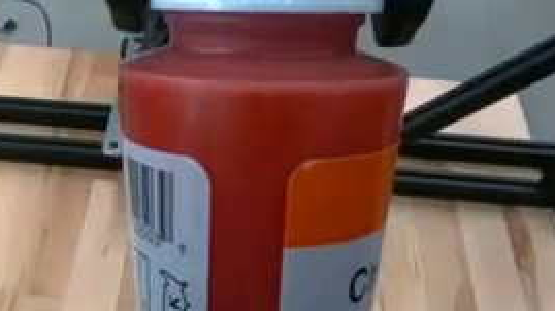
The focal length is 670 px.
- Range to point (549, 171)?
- It's 67.6 centimetres away.
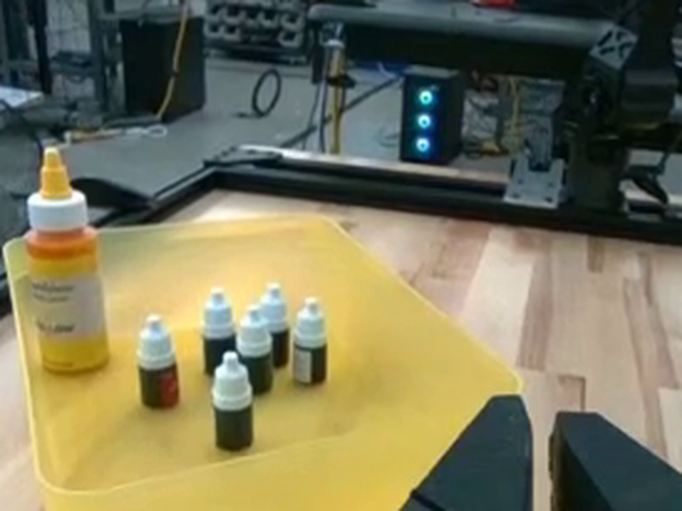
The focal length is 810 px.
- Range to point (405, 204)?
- It's 92.8 centimetres away.
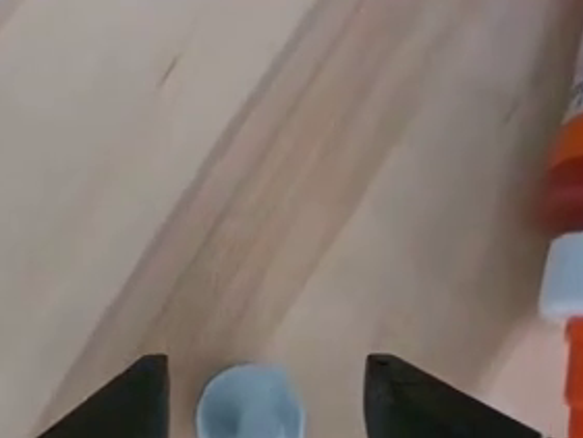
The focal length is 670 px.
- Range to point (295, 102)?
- It's 15.6 centimetres away.
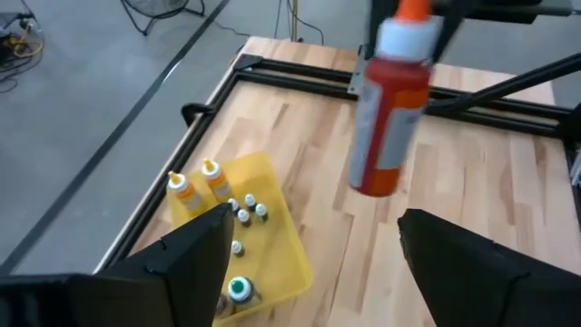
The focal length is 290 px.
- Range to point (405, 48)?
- It's 13.4 centimetres away.
